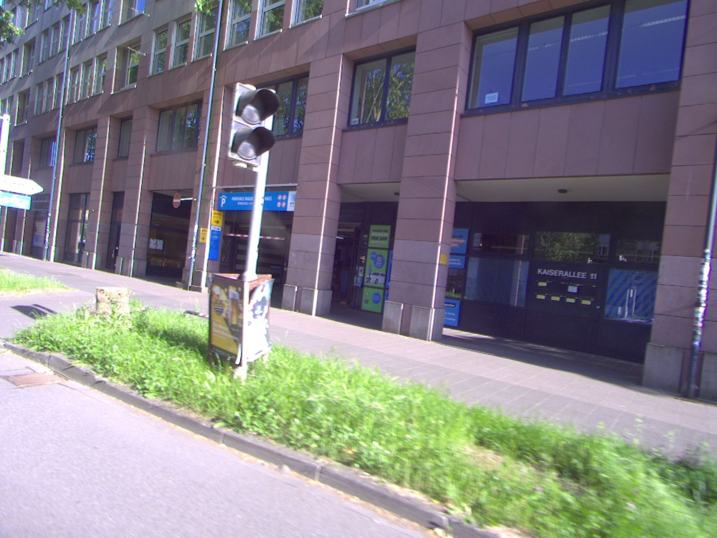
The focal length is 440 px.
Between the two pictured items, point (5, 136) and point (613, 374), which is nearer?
point (613, 374)

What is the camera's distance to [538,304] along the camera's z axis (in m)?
11.7

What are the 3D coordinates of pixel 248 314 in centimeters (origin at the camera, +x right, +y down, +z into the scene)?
(-114, 46, 460)

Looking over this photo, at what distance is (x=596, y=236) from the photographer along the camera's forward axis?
37.8 ft

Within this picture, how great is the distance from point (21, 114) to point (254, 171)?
118 ft

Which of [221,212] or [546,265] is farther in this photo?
[221,212]

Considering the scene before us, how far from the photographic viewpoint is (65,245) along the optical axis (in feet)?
84.9

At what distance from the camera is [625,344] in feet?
34.1

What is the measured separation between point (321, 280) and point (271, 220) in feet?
22.5

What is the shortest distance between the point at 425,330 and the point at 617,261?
5.01m

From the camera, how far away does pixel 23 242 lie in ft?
95.1

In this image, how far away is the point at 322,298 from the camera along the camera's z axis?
505 inches

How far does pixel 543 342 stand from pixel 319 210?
7073mm

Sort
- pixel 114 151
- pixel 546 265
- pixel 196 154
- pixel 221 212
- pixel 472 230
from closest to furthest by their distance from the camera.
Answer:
pixel 546 265
pixel 472 230
pixel 221 212
pixel 196 154
pixel 114 151

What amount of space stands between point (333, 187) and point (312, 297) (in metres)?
3.10

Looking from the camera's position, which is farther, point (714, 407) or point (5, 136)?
point (5, 136)

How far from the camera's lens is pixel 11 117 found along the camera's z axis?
31.8 m

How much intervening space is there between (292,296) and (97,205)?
14622mm

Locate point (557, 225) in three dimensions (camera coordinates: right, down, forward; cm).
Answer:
(526, -111, 1158)

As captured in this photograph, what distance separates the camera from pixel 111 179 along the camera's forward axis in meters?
22.2

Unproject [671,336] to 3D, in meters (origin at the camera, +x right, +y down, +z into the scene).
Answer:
(5.37, 1.11, 7.44)

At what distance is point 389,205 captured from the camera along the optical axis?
49.0ft

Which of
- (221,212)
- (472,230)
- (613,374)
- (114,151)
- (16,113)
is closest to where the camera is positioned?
(613,374)
